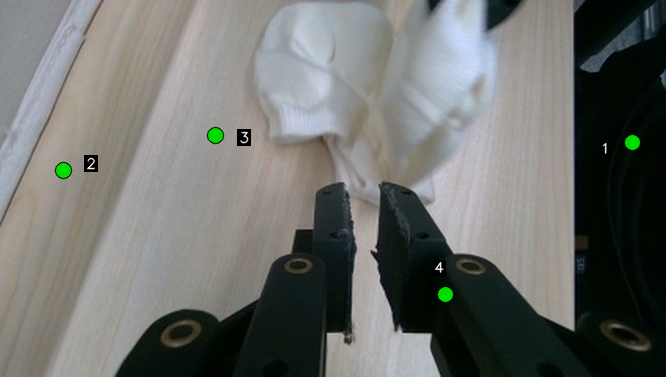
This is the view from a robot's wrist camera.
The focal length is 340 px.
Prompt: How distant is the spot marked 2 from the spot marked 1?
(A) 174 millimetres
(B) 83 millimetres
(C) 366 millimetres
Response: C

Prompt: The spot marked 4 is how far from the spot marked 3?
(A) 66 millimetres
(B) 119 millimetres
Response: B

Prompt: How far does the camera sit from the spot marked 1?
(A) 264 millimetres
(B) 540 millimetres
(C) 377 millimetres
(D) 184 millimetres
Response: A

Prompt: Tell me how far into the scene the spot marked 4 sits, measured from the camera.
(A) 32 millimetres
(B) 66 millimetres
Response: B

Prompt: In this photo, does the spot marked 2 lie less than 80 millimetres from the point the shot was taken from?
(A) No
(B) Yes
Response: A

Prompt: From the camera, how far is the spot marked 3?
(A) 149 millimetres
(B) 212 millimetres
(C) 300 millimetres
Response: A

